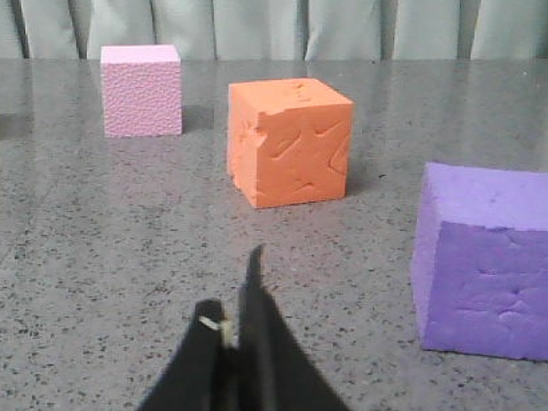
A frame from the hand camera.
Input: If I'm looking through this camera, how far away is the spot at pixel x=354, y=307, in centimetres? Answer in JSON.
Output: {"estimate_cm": 30.6}
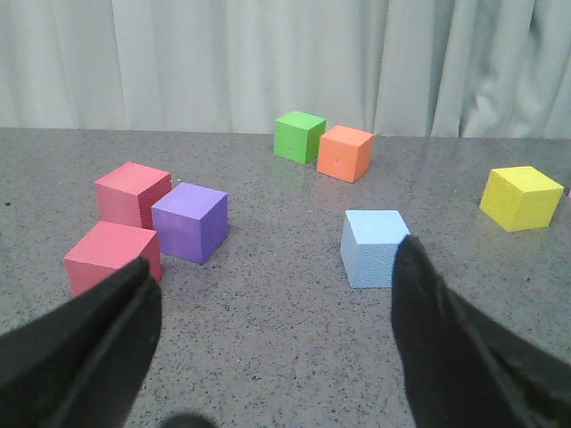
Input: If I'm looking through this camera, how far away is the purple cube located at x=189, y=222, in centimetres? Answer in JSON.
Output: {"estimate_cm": 45.5}
